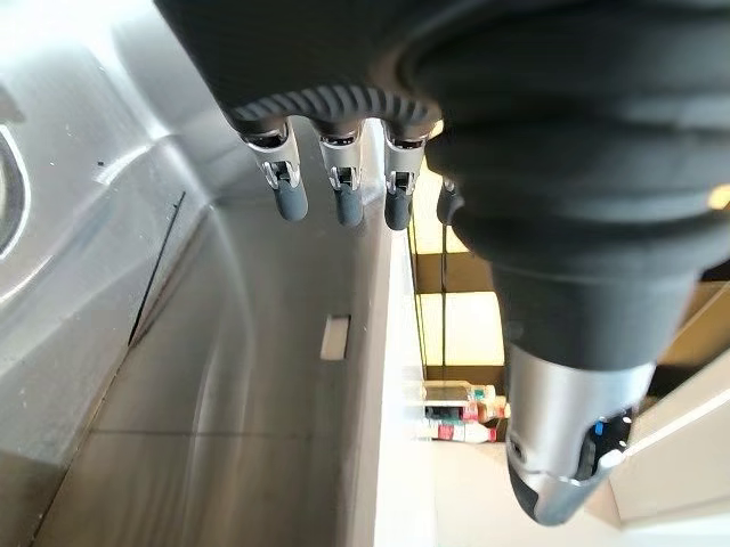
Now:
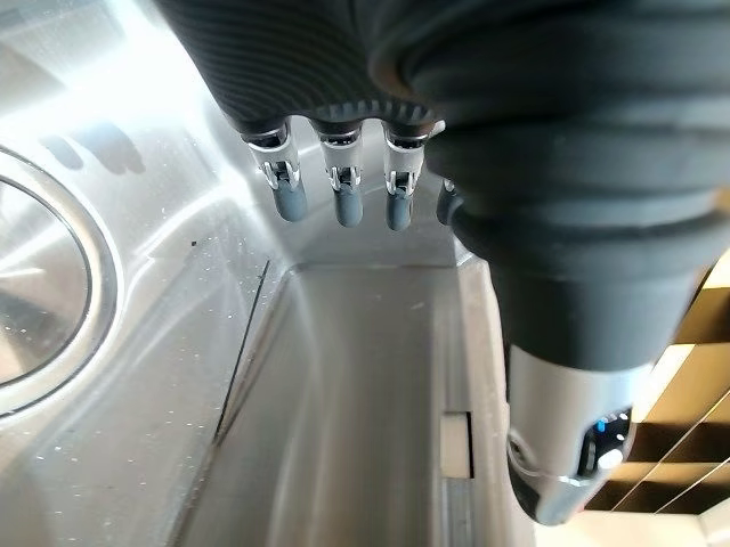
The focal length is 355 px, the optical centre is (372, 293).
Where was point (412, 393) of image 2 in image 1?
[307, 303]
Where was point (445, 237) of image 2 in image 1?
hidden
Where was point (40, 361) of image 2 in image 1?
out of view
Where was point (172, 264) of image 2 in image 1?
[79, 179]
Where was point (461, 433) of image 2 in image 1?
[342, 330]
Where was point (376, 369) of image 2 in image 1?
[280, 286]
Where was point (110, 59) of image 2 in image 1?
out of view
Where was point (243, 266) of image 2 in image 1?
[156, 192]
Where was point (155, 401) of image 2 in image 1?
[65, 300]
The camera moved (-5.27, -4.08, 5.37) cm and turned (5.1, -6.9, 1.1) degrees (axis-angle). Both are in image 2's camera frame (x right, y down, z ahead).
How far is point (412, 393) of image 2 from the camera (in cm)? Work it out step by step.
Match in image 1: (307, 303)
Lens distortion: small
Without the rotation = (307, 303) rotated by (-5.1, 6.9, -1.1) degrees = (351, 335)
Shift in x = 351 - 412 = -61 px
Pixels from centre = 351 - 372 = -21 px
Depth = (focal length * move right - pixels from centre * move ahead) / shift = (355 * (-5.27) - (-21) * 5.37) / (-61) = (-1870.85 - (-112.77)) / (-61) = -1758.08 / (-61) = 28.8 cm
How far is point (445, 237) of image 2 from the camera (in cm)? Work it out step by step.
Match in image 1: hidden, so can't triangulate
Estimated depth: about 35.3 cm
